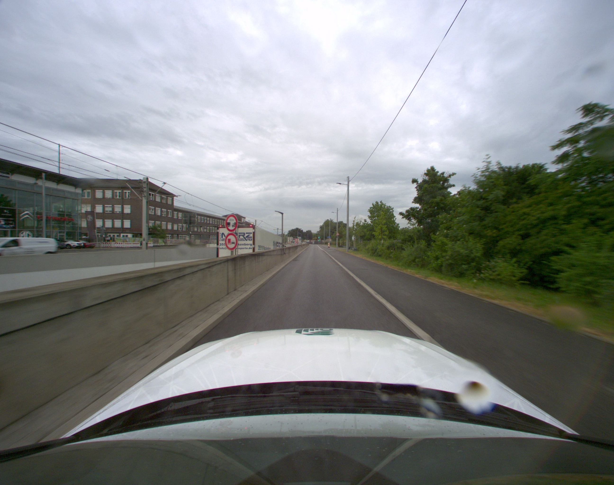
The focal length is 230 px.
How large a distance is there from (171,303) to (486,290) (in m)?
7.96

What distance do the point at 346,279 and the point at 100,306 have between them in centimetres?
774

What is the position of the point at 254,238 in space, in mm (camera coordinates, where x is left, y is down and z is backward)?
(3833, -198, -15571)

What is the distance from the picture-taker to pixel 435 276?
31.7ft

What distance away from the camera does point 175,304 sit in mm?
3889

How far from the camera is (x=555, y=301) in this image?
217 inches

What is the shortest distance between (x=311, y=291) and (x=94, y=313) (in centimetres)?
519

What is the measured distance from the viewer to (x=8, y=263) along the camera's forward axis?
8804 millimetres

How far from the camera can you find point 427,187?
19431 mm

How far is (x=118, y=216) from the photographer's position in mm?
60301

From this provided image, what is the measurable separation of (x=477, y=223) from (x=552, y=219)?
2.28 meters

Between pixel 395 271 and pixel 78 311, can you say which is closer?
pixel 78 311

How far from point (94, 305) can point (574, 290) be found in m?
9.28

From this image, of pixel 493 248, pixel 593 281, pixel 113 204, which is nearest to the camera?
pixel 593 281

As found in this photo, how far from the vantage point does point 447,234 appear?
13.9 m

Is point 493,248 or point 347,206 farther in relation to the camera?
point 347,206

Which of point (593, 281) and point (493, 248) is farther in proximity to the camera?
point (493, 248)

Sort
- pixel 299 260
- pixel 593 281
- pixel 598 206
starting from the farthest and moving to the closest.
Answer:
pixel 299 260
pixel 598 206
pixel 593 281

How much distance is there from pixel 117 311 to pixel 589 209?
40.8 feet

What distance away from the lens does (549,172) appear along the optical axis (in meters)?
10.3

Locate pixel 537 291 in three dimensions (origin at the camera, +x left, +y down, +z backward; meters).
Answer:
(-6.66, 1.46, -6.75)

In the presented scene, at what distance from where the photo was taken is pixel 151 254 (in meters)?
16.6

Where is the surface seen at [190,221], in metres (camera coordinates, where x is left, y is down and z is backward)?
(28.62, -4.53, -54.32)
